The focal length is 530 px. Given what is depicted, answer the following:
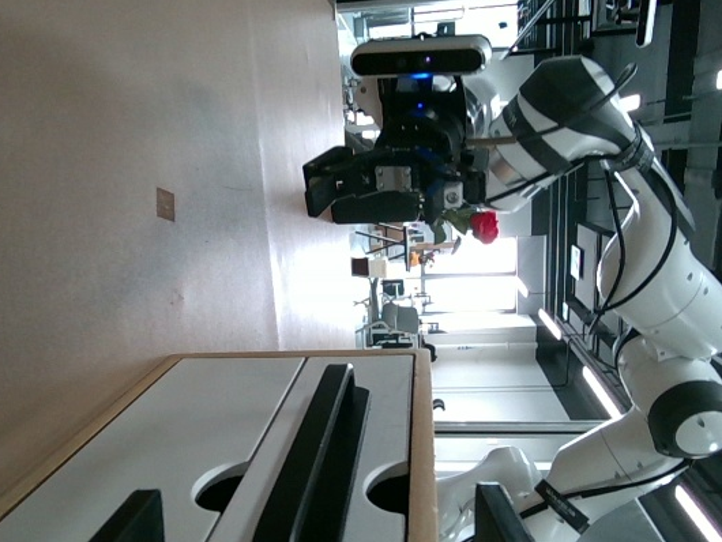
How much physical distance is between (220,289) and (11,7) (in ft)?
0.993

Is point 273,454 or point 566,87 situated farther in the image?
point 566,87

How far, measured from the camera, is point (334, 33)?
1368mm

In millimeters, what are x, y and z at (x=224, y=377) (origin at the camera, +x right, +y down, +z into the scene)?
(-96, 75, 366)

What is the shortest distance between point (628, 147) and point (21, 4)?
0.491 metres

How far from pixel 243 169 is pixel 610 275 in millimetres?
432

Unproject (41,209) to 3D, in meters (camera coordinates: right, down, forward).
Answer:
(-0.174, -0.034, 0.285)

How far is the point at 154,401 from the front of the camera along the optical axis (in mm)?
338

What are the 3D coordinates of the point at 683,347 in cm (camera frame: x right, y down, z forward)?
(36.0, 8.6, 58.6)

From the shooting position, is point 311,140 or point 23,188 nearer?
point 23,188

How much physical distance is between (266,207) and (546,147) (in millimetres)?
363

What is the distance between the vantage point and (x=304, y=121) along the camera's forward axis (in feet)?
3.169

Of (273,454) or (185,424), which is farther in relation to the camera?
(185,424)

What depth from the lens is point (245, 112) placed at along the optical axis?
637 mm

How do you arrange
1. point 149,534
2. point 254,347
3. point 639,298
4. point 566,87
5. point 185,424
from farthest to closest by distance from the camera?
1. point 254,347
2. point 639,298
3. point 566,87
4. point 185,424
5. point 149,534

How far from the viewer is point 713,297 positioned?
568 millimetres

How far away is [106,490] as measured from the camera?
0.804 feet

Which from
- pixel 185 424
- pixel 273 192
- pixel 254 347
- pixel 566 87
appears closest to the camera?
pixel 185 424

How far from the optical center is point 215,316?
0.515 metres

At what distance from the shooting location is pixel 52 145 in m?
0.296

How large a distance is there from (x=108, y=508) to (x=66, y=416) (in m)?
0.086

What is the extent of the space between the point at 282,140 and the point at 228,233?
287 mm

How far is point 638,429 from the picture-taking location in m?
0.638
